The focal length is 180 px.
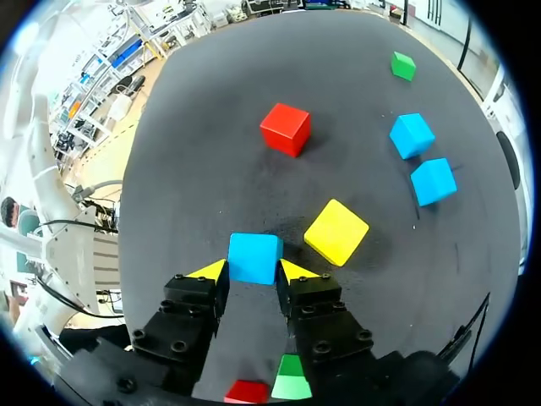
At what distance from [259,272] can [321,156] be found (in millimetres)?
105

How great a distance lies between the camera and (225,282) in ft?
0.308

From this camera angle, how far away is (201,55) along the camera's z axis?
27.1 centimetres

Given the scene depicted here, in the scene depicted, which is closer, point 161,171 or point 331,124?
point 331,124

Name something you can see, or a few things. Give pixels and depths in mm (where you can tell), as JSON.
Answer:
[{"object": "red cube", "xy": [285, 128], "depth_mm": 126}, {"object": "yellow cube", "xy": [337, 233], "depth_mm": 94}, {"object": "green cube", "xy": [403, 64]}, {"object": "blue cube", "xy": [254, 256], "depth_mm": 99}]

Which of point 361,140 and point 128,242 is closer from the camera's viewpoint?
point 361,140

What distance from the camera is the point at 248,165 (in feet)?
0.517

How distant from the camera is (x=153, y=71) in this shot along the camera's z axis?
2198 millimetres

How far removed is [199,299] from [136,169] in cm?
21.7

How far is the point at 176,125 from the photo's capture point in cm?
20.6

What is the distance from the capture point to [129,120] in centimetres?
173.3

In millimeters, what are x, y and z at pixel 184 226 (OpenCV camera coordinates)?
(-70, 27, 156)

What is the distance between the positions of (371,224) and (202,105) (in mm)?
231

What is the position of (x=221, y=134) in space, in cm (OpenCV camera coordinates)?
(-4.0, -6.6, 17.8)

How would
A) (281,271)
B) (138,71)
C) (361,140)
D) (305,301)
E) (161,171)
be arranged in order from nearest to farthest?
(305,301)
(281,271)
(361,140)
(161,171)
(138,71)

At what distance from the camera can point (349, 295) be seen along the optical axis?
0.104m

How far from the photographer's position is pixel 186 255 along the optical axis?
0.481ft

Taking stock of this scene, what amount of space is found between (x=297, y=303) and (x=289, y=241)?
0.066m
